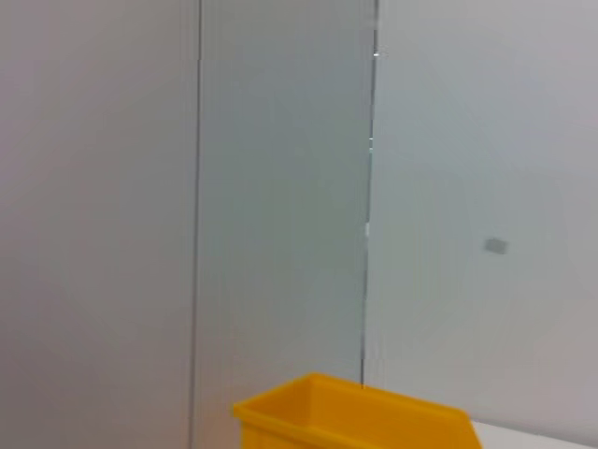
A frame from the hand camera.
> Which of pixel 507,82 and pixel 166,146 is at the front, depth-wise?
pixel 166,146
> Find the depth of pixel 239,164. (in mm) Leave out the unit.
638
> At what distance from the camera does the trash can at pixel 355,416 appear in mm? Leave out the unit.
623
